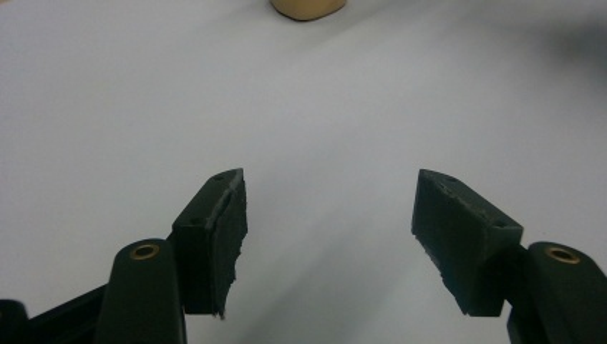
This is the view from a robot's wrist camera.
> Distance of the spot at pixel <16, 235> from the lens (m)? Just the number.
0.170
> Which lies at the greater depth: the spot at pixel <188, 63> or the spot at pixel <214, 228>?
spot at pixel <188, 63>
> Which of these two is further from the camera: the spot at pixel <361, 228>, the spot at pixel <551, 76>?
spot at pixel <551, 76>
